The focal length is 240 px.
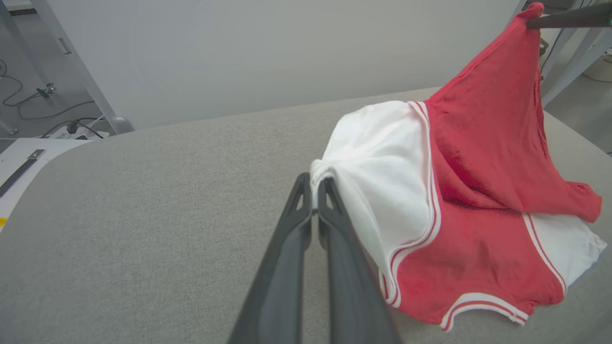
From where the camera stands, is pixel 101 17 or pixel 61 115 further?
pixel 61 115

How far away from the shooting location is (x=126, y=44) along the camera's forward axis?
19.91 inches

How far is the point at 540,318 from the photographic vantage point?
0.251 metres

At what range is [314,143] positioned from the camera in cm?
40.0

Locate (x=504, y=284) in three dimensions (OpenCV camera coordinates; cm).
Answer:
(22.9, 13.9, 25.5)

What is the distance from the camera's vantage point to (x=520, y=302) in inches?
9.98

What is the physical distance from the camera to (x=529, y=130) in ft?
0.973

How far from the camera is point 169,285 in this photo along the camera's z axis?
248 mm

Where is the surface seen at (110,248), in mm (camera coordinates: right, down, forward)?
(-234, 102, 271)

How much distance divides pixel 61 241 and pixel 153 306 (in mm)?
164

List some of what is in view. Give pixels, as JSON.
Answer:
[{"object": "sleeve", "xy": [383, 157]}]

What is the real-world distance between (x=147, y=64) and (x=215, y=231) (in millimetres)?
494

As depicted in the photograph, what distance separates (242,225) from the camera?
0.966 feet

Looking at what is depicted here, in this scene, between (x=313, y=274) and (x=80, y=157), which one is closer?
(x=313, y=274)

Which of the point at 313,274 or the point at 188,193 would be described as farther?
the point at 188,193

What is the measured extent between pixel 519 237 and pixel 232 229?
0.364 metres

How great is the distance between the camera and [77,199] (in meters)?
0.319

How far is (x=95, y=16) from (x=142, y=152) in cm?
33.5
